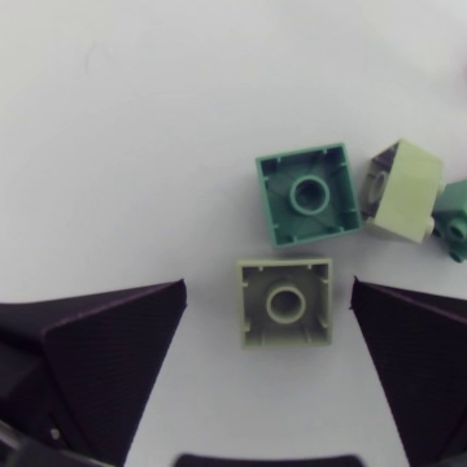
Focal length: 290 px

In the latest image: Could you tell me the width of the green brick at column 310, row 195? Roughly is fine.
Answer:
3 centimetres.
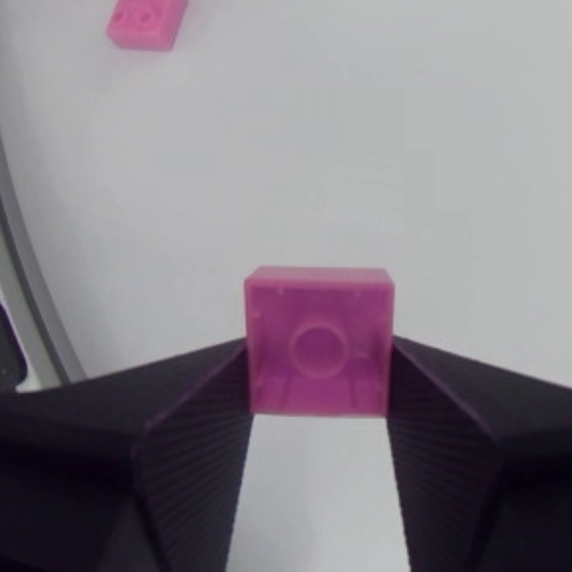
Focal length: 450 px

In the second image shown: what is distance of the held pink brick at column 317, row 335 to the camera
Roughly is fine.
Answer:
9 centimetres.
